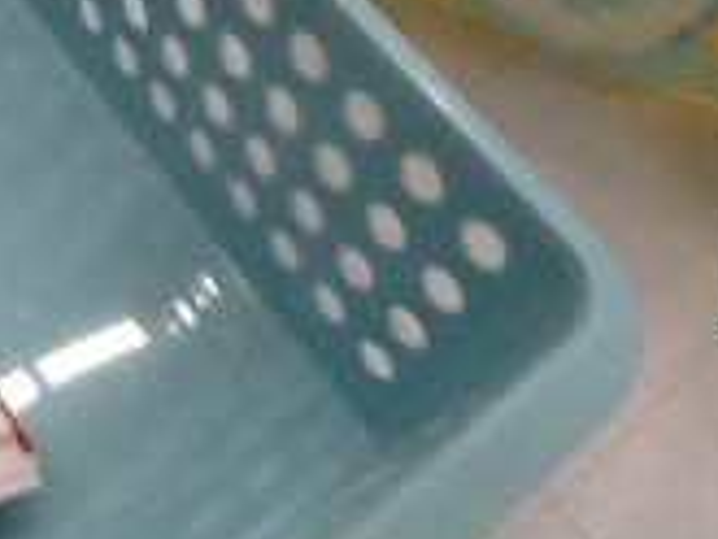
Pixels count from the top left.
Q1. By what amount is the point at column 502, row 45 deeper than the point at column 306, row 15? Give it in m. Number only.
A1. 0.12

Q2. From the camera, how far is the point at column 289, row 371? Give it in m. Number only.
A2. 0.21

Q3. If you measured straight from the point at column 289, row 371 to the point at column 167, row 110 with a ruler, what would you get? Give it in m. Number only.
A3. 0.06

